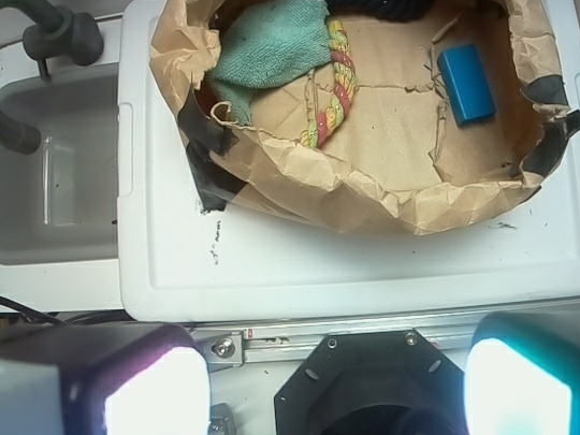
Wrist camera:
> Looking from the camera, where would a wedge on the blue block located at [467, 84] stop it from drifting sideways into the white lid, left or right?
left
> Would the blue block located at [467, 84] have to move rightward in the picture to reach its centre?
no
> Once the picture is rotated 180 degrees, which would have the larger top-origin y pixel value, the white lid or the blue block located at [467, 84]?
the blue block
